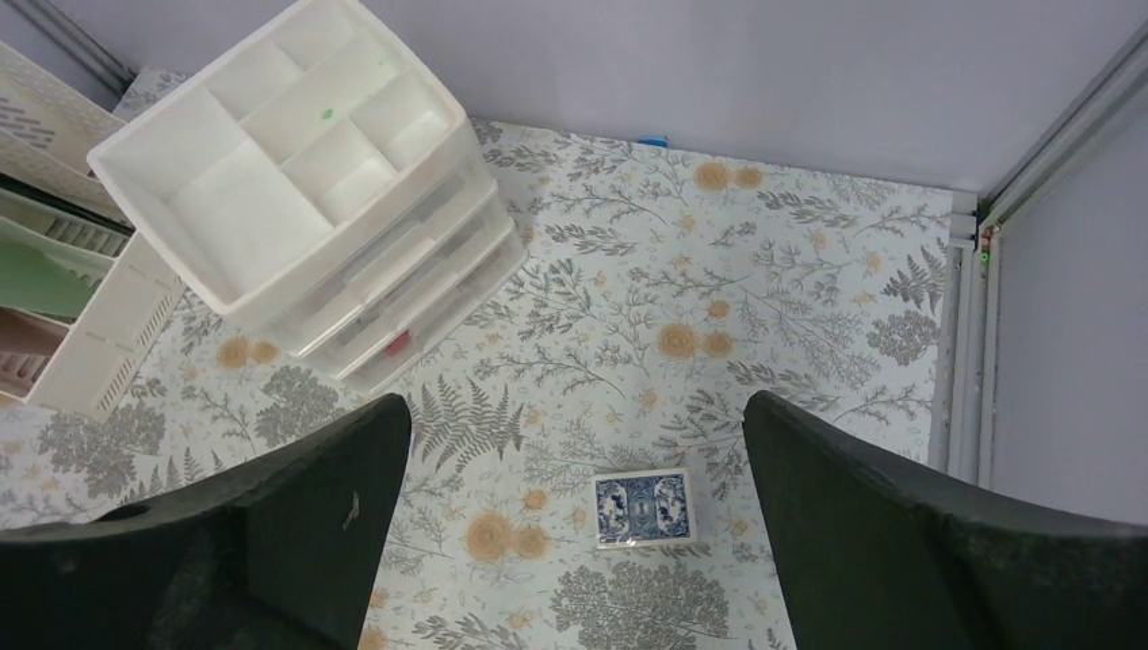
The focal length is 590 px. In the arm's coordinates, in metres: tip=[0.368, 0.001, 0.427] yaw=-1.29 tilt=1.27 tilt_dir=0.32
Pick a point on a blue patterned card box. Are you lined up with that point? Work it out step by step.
Blue patterned card box: pixel (643, 507)
Spot straight below the gripper: (641, 524)
Error right in the picture ≈ 0.003 m
Error up in the picture ≈ 0.015 m
Picture right, in the arm's axes = (cos(yaw), sin(yaw)) = (cos(-1.29), sin(-1.29)) = (0.277, -0.961)
Picture up, in the arm's axes = (-sin(yaw), cos(yaw)) = (0.961, 0.277)
Move = error right × picture right + error up × picture up = 0.003 × (0.277, -0.961) + 0.015 × (0.961, 0.277) = (0.015, 0.001) m
Target = tip + move = (0.368, 0.001) + (0.015, 0.001) = (0.383, 0.002) m
Length of the move = √(0.015² + 0.001²) = 0.015 m
Lined up (within 0.02 m)? 0.015 < 0.02, so yes
